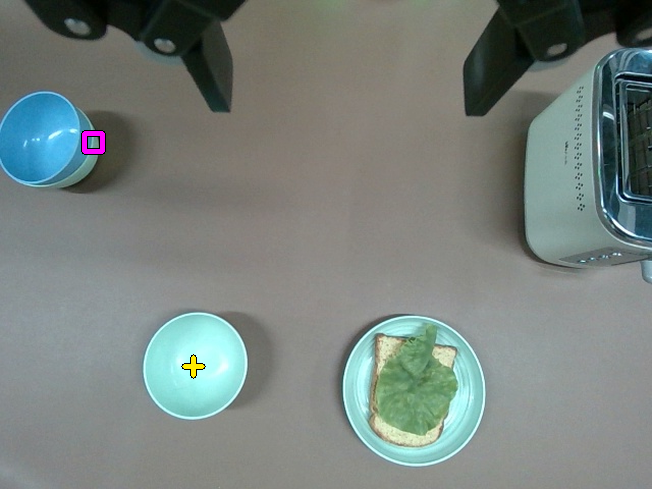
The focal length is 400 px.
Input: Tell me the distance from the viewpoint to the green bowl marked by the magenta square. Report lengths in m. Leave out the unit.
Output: 0.571
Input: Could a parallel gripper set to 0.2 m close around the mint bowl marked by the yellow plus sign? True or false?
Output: true
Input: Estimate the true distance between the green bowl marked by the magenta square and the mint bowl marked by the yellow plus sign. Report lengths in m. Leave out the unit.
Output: 0.356
